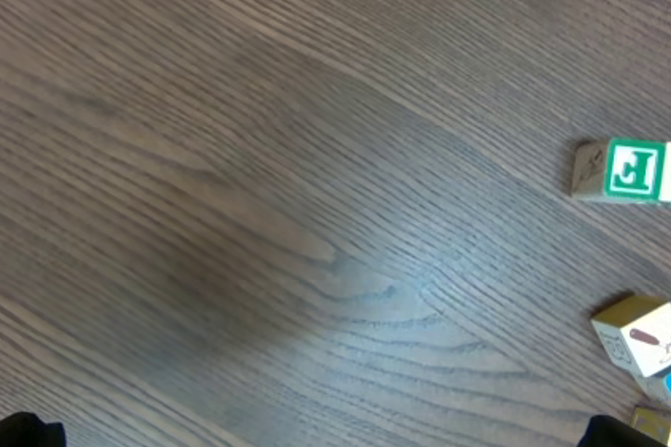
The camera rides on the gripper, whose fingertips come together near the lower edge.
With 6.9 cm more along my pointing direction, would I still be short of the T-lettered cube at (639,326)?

Yep.

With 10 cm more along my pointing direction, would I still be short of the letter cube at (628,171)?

Yep.

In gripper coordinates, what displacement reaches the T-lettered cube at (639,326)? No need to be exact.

You'd move 18 cm to the right, 8 cm down and 16 cm forward.

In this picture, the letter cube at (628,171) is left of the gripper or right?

Hmm, right.

